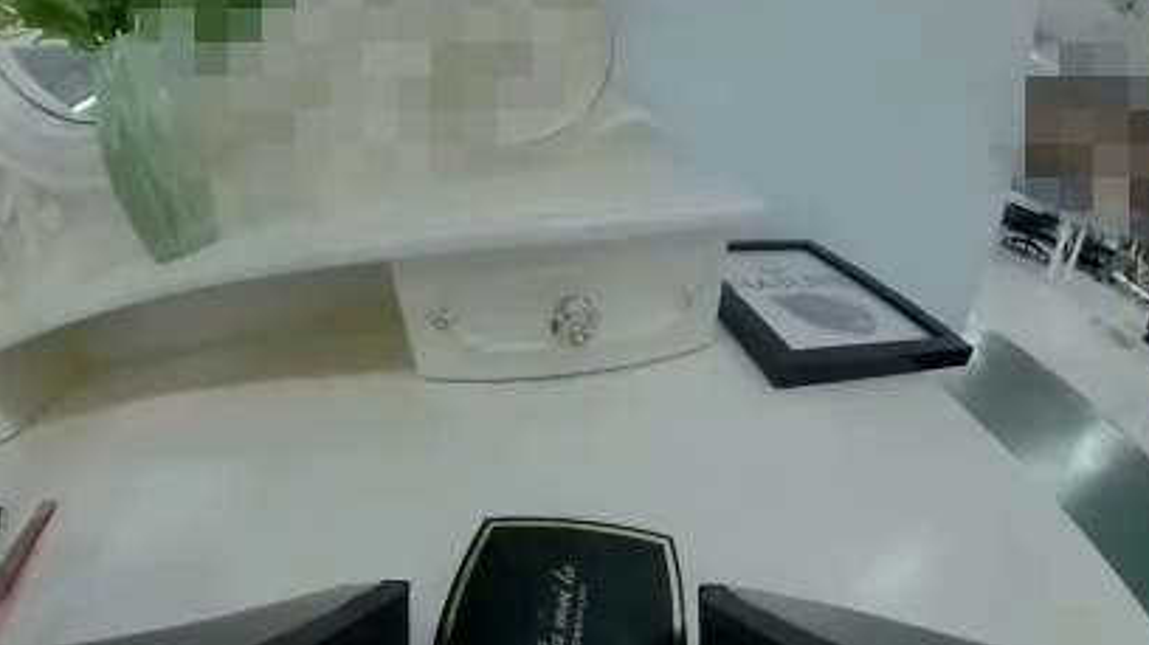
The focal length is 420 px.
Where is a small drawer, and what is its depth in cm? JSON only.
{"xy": [533, 322], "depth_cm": 20.9}
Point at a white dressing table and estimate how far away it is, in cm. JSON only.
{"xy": [899, 502], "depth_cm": 14.5}
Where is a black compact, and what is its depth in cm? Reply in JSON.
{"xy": [561, 637], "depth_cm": 9.7}
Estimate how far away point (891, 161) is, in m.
0.34
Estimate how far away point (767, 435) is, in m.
0.18
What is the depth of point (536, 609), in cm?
10.1
